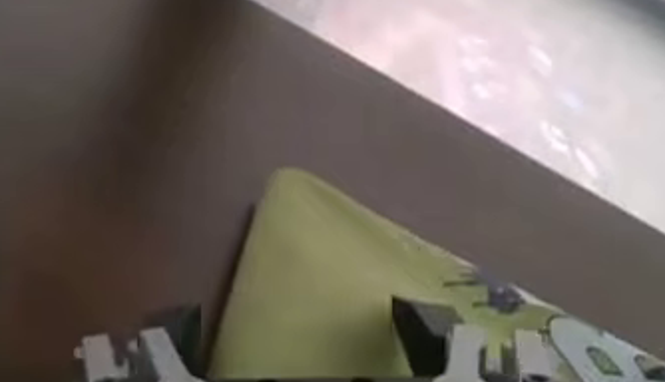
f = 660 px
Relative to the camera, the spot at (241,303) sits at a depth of 27 cm.
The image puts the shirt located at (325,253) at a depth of 29 cm.
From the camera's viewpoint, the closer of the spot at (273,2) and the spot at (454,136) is the spot at (454,136).
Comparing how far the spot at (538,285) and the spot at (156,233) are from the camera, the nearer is the spot at (156,233).
